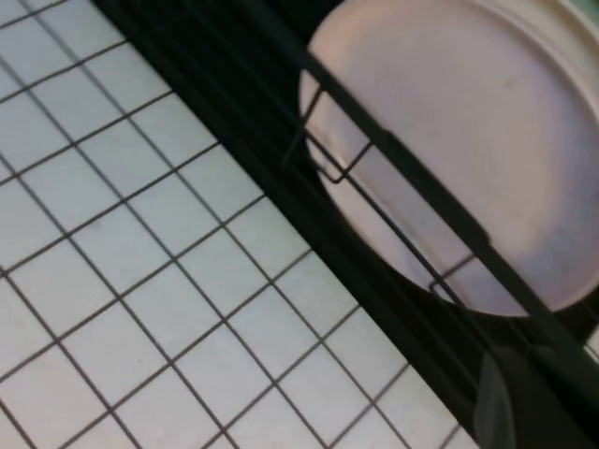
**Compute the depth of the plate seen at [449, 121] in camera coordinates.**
Around 12.9 inches.

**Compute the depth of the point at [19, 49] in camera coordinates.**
Around 14.9 inches.

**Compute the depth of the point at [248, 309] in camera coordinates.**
Around 14.4 inches.

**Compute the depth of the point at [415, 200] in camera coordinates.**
Around 14.4 inches.

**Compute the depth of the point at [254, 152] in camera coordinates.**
Around 15.7 inches.

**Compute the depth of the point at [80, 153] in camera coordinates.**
Around 14.5 inches.

